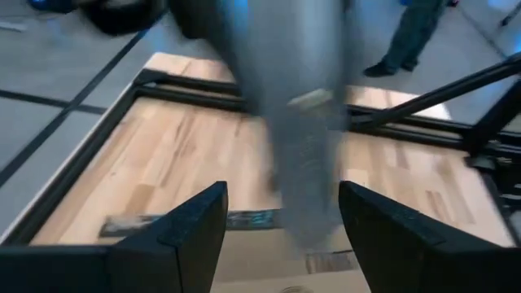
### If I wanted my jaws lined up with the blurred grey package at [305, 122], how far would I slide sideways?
right by 0.004m

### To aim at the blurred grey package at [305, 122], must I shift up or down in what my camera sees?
up

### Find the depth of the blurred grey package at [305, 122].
about 0.085m

